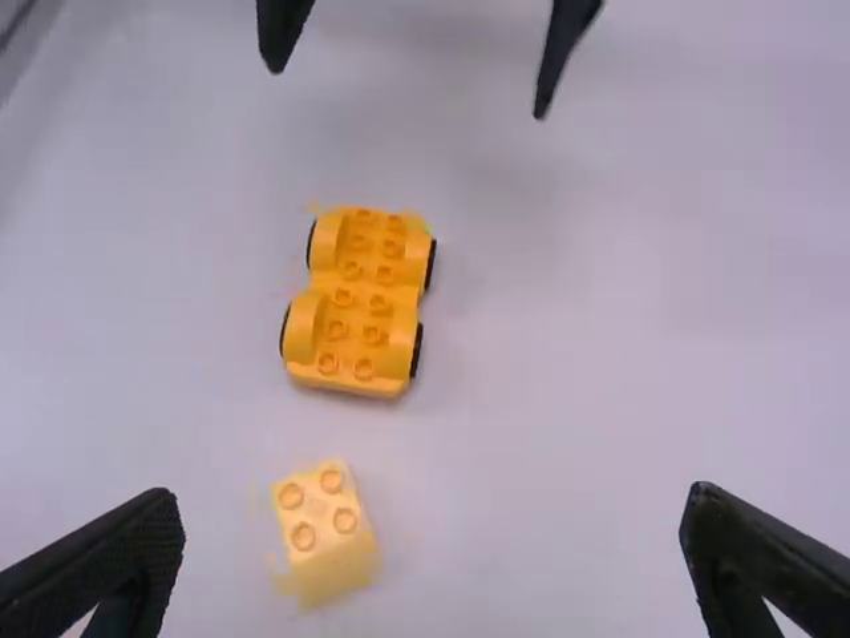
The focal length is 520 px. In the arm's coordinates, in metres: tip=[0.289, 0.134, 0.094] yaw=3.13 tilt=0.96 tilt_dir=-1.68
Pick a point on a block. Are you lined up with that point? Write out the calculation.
Block: pixel (326, 533)
Spot straight below the gripper: (390, 566)
Offset right in the image ≈ -0.025 m
Offset up in the image ≈ 0.011 m
Image right, in the arm's axes = (cos(yaw), sin(yaw)) = (cos(3.13), sin(3.13)) = (-1.000, 0.012)
Image up, in the arm's axes = (-sin(yaw), cos(yaw)) = (-0.012, -1.000)
Move = offset right × image right + offset up × image up = -0.025 × (-1.000, 0.012) + 0.011 × (-0.012, -1.000) = (0.025, -0.011) m
Goal = tip + move = (0.289, 0.134) + (0.025, -0.011) = (0.314, 0.123) m
Distance to move = √(0.025² + (-0.011)²) = 0.027 m
Lined up (within 0.02 m)? 0.027 ≥ 0.02, so no
